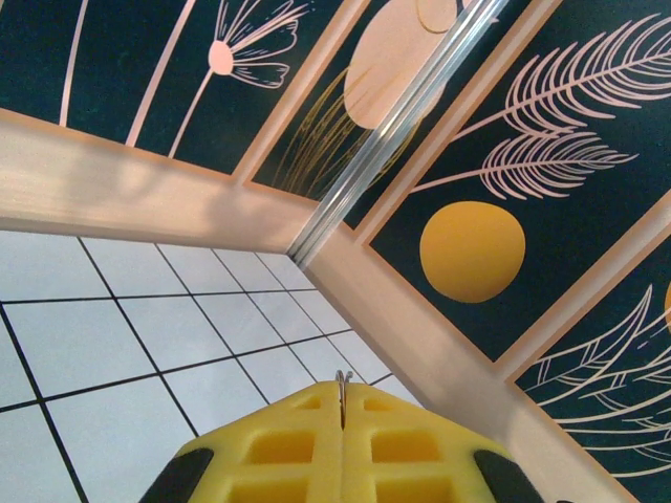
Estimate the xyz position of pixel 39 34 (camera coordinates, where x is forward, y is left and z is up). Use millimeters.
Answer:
(343, 245, 183)

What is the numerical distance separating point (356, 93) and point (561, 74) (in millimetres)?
329

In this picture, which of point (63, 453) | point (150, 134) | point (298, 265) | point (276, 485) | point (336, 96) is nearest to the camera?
point (276, 485)

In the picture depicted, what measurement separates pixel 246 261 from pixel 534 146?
0.506m

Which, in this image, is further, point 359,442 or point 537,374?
point 537,374

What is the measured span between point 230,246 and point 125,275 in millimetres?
265

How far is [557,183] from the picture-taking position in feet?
2.152

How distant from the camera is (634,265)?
601mm

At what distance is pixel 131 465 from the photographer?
0.300 m

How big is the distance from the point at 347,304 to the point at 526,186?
0.390 m

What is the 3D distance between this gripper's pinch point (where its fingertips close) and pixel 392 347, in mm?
709

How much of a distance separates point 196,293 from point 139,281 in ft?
0.234

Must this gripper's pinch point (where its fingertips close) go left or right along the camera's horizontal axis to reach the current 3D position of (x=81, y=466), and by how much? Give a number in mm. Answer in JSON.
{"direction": "left", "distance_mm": 173}

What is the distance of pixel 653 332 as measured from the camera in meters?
0.587

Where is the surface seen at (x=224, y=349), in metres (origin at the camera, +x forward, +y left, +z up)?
(0.470, 0.123, -0.109)

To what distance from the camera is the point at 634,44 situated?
612mm

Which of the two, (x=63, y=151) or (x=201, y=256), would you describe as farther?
(x=201, y=256)

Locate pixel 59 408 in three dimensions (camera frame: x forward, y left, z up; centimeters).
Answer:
(30.1, 20.1, -11.3)

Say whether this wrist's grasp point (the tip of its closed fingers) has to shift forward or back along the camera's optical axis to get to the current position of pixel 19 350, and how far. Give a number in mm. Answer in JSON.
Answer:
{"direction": "forward", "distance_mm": 224}

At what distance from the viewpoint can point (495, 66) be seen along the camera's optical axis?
70.9cm

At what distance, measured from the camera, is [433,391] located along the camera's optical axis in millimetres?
737

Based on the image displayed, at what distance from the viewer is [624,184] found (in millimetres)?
612

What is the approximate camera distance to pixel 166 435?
33.8 cm

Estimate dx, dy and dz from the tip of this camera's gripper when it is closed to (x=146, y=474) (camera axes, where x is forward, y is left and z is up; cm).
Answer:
(20.8, 13.9, -12.8)

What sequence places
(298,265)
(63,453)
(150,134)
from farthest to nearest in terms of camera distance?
(298,265) > (150,134) > (63,453)

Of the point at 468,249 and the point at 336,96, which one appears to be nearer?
the point at 336,96

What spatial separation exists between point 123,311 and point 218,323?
11.4 cm
